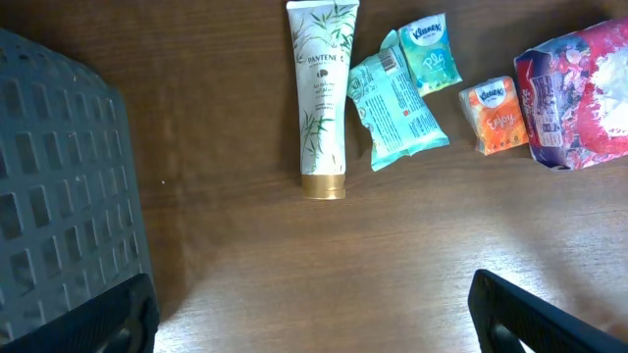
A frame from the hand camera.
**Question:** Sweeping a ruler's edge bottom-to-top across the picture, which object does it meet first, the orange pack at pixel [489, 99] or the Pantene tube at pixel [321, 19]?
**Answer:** the orange pack

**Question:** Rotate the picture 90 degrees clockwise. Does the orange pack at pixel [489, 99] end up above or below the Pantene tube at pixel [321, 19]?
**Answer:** below

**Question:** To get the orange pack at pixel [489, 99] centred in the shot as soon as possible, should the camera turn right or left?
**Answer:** right

